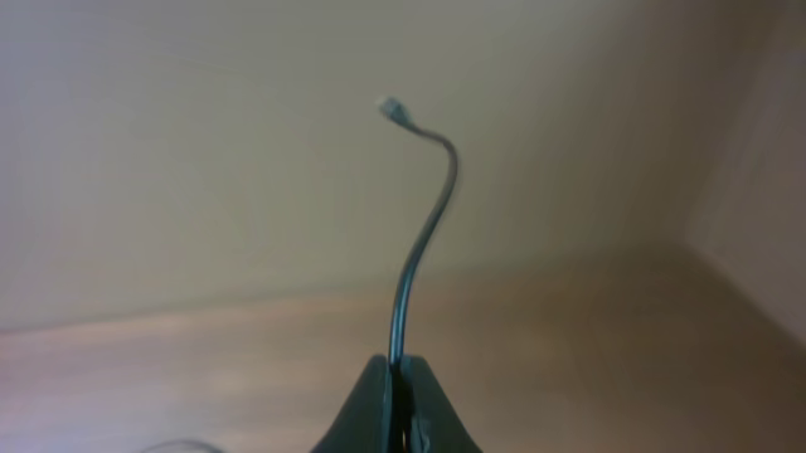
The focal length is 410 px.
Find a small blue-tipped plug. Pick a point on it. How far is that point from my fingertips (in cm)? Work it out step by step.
Where the fingertips would meet: pixel (398, 375), depth ≈ 9.5 cm
Small blue-tipped plug: pixel (393, 108), depth ≈ 55.3 cm
Forward = object depth - fingertip depth = 55.3 - 9.5 = 45.8 cm
Right of the fingertips ≈ -0.7 cm
Down from the fingertips ≈ -19.2 cm
Total distance = sqrt(forward^2 + right^2 + down^2) = sqrt(45.8^2 + (-0.7)^2 + (-19.2)^2) = 49.7 cm
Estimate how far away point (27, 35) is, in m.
0.45
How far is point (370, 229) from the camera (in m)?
0.67
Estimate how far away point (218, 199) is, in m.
0.60
